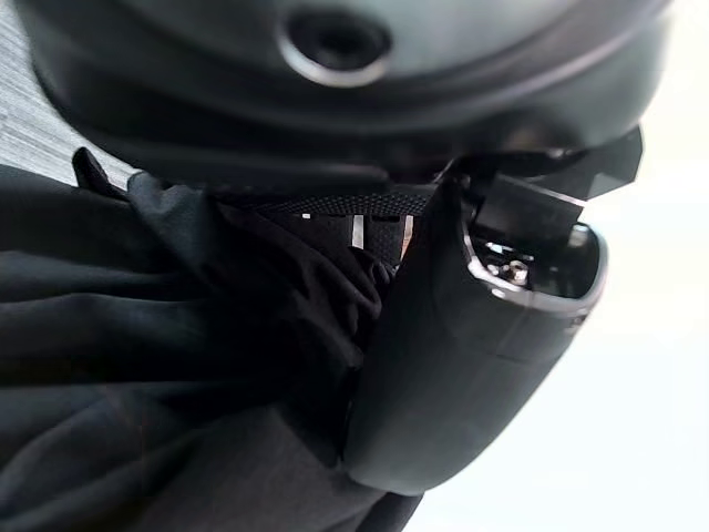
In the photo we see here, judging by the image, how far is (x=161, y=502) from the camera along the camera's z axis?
76mm

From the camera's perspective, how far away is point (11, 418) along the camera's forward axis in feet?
0.252

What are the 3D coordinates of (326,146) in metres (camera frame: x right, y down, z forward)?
(-0.008, -0.023, 0.058)

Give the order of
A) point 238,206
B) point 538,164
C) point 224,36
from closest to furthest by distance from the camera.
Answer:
point 224,36
point 538,164
point 238,206

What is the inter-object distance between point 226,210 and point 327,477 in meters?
0.075

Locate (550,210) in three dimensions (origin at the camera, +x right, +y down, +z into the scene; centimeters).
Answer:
(3.5, -1.3, 6.6)

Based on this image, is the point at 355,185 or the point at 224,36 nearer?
the point at 224,36

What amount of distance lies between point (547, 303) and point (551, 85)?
1.41 inches

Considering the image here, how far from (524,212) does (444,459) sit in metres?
0.062

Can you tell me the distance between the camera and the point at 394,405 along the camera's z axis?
0.268 ft

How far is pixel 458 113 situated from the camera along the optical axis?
0.173 ft

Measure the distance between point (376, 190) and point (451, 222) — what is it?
1.8 centimetres

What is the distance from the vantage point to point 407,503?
4.11 inches

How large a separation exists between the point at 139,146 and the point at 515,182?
0.219 ft

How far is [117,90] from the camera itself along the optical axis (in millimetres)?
50

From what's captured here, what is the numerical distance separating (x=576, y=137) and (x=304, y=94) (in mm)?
46

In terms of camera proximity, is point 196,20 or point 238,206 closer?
point 196,20

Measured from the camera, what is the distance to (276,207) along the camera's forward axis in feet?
0.293

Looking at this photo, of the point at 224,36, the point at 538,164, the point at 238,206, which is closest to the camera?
the point at 224,36

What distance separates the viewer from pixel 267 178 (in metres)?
0.066

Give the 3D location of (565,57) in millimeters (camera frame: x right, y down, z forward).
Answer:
(26, -30, 46)

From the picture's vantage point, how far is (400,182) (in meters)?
0.071

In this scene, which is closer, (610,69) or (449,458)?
(610,69)
